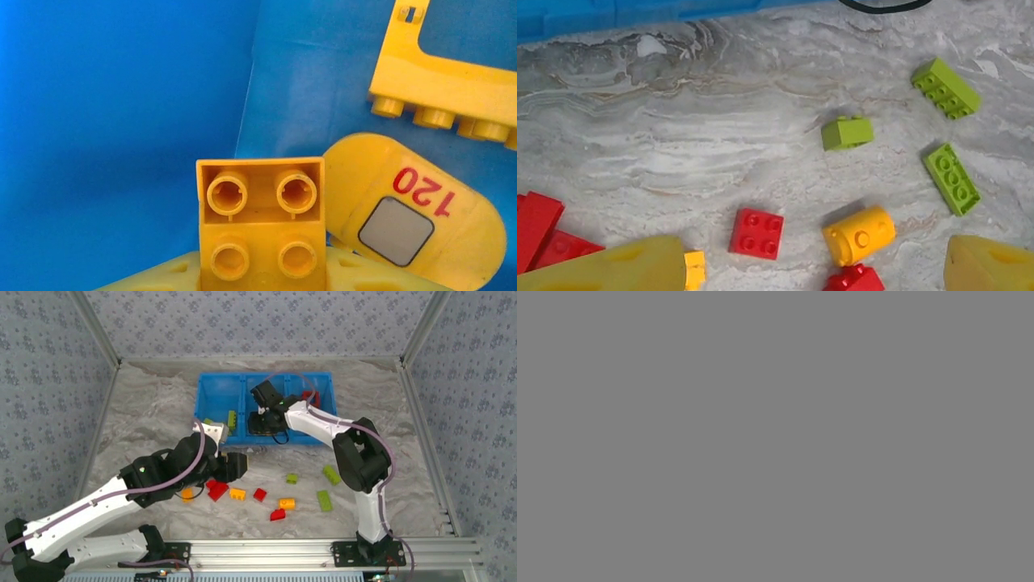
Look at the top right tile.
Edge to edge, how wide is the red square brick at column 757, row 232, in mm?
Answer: 35 mm.
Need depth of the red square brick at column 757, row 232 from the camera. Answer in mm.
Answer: 308 mm.
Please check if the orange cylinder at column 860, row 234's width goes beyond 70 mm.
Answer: No.
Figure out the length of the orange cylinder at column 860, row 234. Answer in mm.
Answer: 55 mm.
